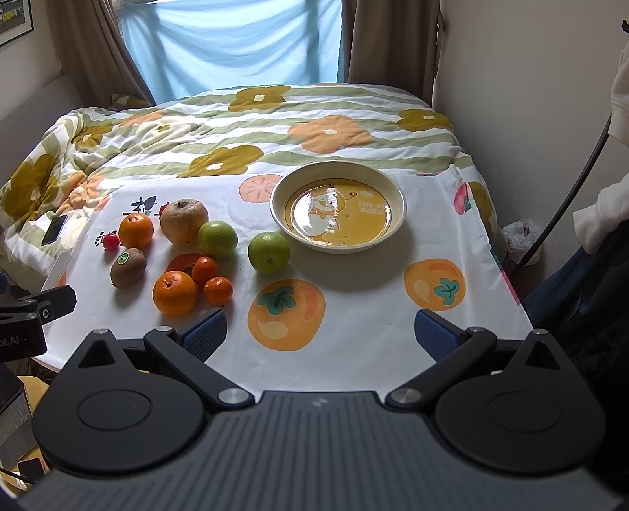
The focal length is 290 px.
### What's the camera depth reading for the bench at (354, 315)?
33.4 centimetres

### Going by depth from the camera, is the spot at pixel (200, 70) the nearer one relative to the spot at pixel (150, 173)?
no

### Is the spot at pixel (269, 98) further away from the camera than the empty yellow plate at (397, 204)?
yes

### Depth to the green apple at (269, 252), please.
34.7 centimetres

